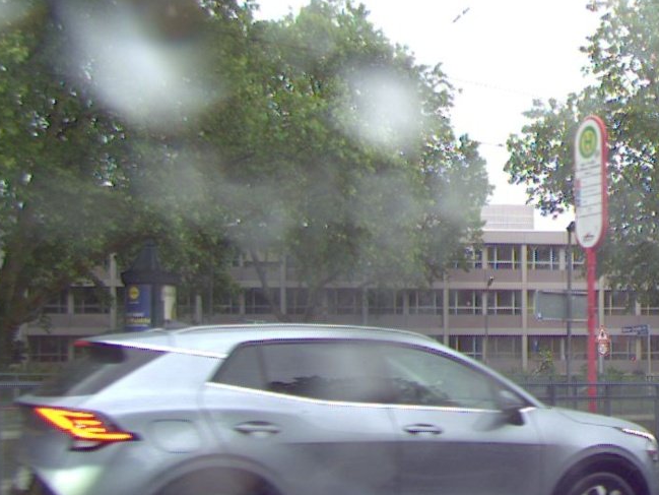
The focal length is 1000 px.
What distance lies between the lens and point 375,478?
6.11 m

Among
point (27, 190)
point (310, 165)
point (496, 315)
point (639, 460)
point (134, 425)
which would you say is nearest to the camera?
point (134, 425)

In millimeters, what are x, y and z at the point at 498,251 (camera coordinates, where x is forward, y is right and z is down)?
(70151, 11665, 132)

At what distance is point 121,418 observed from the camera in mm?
5703

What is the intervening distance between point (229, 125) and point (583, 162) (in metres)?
28.9

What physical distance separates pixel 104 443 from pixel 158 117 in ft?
104

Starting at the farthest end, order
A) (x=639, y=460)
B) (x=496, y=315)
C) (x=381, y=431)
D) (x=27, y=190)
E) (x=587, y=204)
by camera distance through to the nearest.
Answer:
(x=496, y=315), (x=27, y=190), (x=587, y=204), (x=639, y=460), (x=381, y=431)

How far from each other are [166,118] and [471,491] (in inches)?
1304

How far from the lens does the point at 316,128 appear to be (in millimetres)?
32794

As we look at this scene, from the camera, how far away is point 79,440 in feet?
18.8

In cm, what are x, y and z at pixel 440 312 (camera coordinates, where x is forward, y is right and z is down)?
(6973, 754, 428)

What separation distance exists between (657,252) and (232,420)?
46.7m

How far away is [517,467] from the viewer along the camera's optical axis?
6.54m

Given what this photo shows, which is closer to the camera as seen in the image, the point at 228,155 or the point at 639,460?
the point at 639,460

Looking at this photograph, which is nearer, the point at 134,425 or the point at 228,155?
the point at 134,425

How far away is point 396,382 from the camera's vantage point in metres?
6.23

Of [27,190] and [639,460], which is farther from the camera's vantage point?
[27,190]

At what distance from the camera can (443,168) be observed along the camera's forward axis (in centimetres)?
6211

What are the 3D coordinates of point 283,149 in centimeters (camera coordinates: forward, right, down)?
(3598, -142, -315)

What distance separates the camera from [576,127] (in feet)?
35.3

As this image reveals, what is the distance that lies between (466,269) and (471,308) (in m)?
2.61

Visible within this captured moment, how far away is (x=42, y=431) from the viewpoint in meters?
5.91

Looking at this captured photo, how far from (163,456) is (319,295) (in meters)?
65.1
